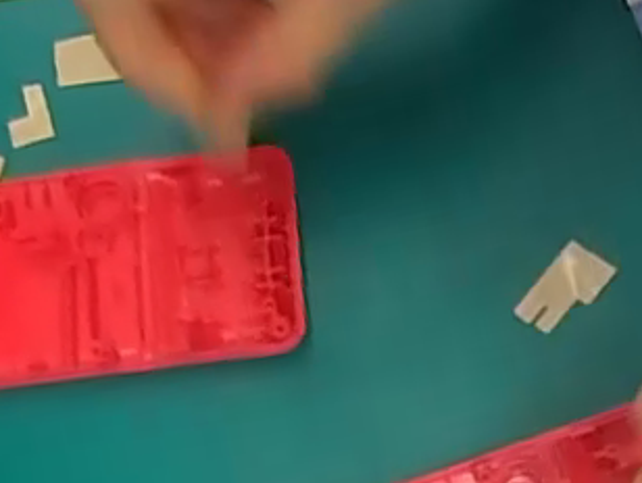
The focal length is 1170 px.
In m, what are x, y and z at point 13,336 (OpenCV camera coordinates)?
(-0.086, 0.027, 0.336)

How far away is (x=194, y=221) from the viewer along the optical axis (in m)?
0.34

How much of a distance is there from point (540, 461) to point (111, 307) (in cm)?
12.9

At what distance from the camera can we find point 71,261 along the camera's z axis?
1.124 feet

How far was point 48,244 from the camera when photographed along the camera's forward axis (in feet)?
1.13

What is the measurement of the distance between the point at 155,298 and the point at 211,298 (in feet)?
0.05

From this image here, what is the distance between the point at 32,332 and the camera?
336 mm

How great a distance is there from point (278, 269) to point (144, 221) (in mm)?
44

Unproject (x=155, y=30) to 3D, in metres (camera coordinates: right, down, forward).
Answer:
(-0.039, -0.050, 0.289)

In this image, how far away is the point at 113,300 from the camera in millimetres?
341

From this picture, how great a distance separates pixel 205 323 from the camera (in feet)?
1.09

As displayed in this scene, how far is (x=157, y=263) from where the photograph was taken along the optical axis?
34.4 cm

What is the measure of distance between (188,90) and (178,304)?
68 mm

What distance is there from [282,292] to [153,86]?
0.07 m

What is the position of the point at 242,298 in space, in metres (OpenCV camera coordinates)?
(-0.022, 0.017, 0.338)

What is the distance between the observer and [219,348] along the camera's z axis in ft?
1.08

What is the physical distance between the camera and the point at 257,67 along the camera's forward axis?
301 mm

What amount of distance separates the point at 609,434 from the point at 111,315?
0.471ft
